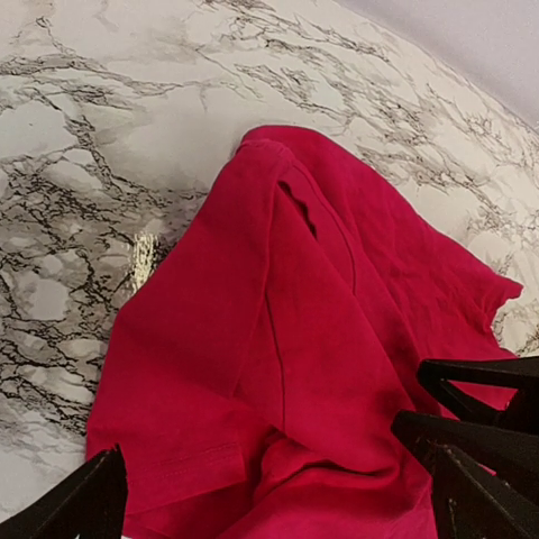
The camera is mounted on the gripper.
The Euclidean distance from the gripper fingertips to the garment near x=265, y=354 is 7 centimetres.
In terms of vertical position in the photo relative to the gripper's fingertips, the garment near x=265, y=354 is further up.
